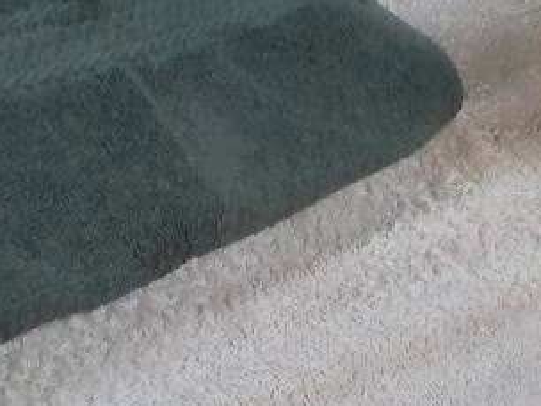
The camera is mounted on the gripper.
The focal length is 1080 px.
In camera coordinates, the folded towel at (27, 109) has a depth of 330 mm.
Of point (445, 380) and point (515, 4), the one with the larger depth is point (515, 4).
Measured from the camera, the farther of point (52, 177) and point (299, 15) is point (299, 15).
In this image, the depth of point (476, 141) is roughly 450 mm.
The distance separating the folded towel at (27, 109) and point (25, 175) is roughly 22 mm.
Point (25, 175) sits 323 mm from the camera.
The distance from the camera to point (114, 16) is 360 mm.
